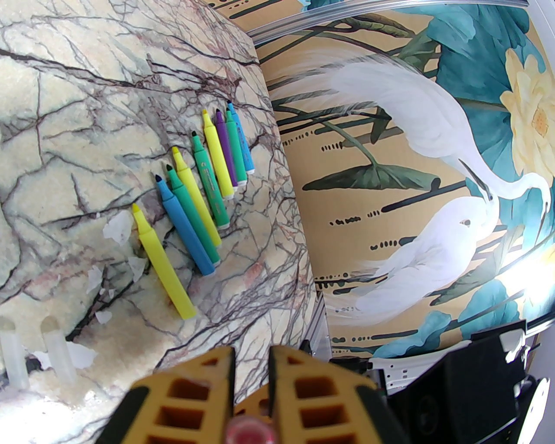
the point at [430, 126] behind the point at [159, 367] (depth) = 36 cm
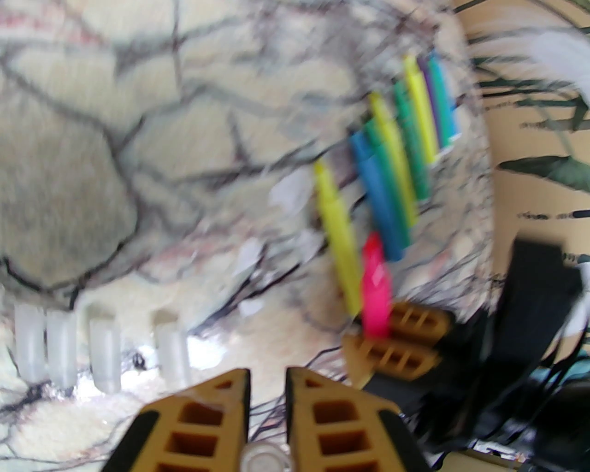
the point at [355, 175] behind the point at [414, 403] (depth) = 8 cm
